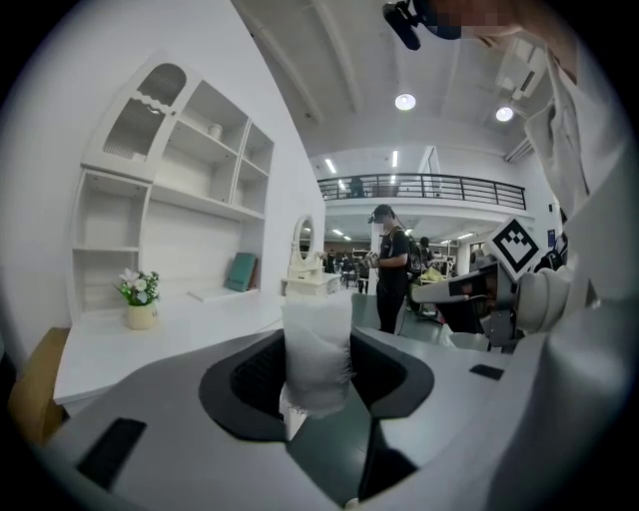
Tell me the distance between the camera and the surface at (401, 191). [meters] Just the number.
3.91
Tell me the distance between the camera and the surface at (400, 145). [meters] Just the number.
3.92
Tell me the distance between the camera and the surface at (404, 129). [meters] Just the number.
3.56
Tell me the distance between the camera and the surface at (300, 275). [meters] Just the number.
1.71
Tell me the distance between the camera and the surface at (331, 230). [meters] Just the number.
5.27
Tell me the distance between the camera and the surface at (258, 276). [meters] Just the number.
0.99
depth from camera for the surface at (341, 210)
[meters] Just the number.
4.47
